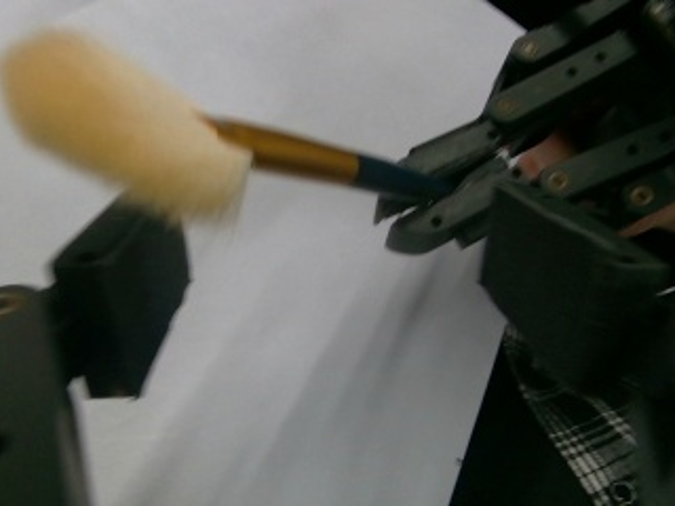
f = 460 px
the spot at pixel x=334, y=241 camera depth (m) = 0.247
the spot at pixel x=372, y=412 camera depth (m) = 0.212
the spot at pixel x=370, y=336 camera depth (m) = 0.230
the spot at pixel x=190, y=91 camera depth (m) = 0.251
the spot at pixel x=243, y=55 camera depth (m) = 0.282
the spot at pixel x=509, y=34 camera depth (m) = 0.444
